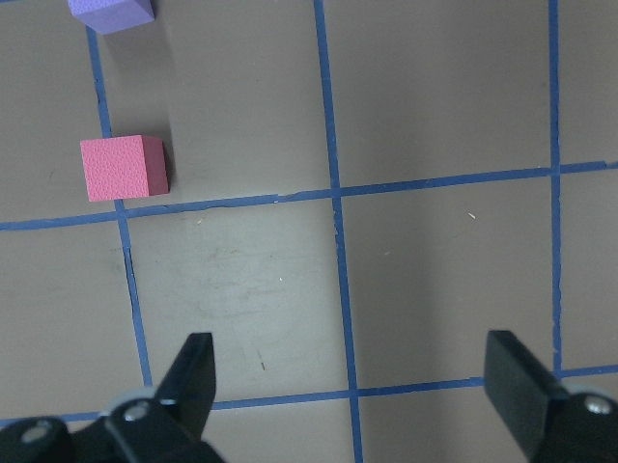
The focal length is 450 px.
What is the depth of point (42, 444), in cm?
8.9
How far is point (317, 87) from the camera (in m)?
0.479
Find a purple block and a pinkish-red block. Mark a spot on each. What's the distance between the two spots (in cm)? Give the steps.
Purple block: pixel (108, 16), depth ≈ 43.3 cm
Pinkish-red block: pixel (123, 166), depth ≈ 43.4 cm
Difference across the image ≈ 14.5 cm
Depth difference = 43.4 - 43.3 = 0.1 cm
Total distance = √(difference across the image² + depth difference²) = √(14.5² + 0.1²) = 14.5 cm
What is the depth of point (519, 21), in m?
0.466
